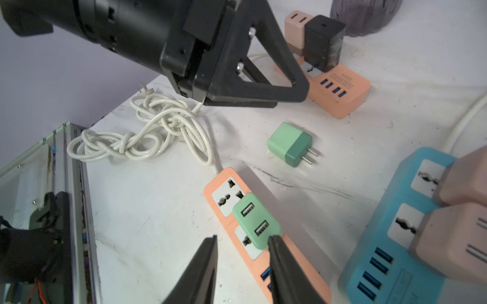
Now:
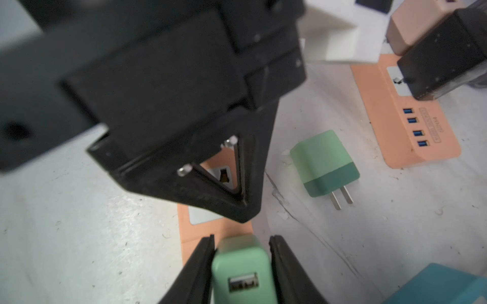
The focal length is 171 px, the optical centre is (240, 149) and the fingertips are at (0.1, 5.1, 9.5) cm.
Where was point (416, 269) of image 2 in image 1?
[392, 170]
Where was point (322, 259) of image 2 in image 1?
[320, 201]
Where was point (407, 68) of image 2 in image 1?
[312, 59]
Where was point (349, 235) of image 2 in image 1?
[332, 176]
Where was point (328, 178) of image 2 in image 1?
[291, 151]
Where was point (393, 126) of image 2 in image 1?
[322, 95]
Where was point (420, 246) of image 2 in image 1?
[387, 155]
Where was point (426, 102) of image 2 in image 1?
[332, 69]
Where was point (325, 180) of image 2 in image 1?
[290, 153]
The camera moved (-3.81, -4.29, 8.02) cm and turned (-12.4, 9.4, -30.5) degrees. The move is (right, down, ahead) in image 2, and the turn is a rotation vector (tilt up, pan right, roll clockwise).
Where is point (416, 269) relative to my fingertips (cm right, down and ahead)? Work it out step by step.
Same point in image 1: (392, 170)
Lens distortion: small
Corrected for the turn = (392, 170) rotated by (12.4, -9.4, 30.5) degrees = (327, 191)
Shift in x = 327 - 416 = -89 px
Pixels from centre = 327 - 240 = 87 px
Depth = (focal length × move right - pixels from centre × move ahead) / shift = (171 × (-3.81) - 87 × 8.02) / (-89) = (-651.51 - 697.74) / (-89) = -1349.25 / (-89) = 15.2 cm
Right of the camera ≈ 15.7 cm
Down from the camera ≈ 10.0 cm
Offset = (right, down, depth) - fingertips = (15.7, 10.0, 15.2) - (0.1, 5.1, 9.5) = (15.6, 4.9, 5.7) cm
Would the fingertips close on that exact spot? no
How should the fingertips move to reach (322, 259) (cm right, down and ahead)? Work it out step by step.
Same point in image 1: (320, 201)
Lens distortion: small
Corrected for the turn = (320, 201) rotated by (12.4, -9.4, 30.5) degrees = (262, 185)
Shift in y = 185 - 259 = -74 px
Pixels from centre = 185 - 149 = 36 px
Depth = (focal length × move down - pixels from centre × move ahead) / shift = (171 × (-4.29) - 36 × 8.02) / (-74) = (-733.59 - 288.72) / (-74) = -1022.31 / (-74) = 13.8 cm
Right of the camera ≈ 6.6 cm
Down from the camera ≈ 8.4 cm
Offset = (right, down, depth) - fingertips = (6.6, 8.4, 13.8) - (0.1, 5.1, 9.5) = (6.5, 3.3, 4.3) cm
Would the fingertips close on that exact spot? no
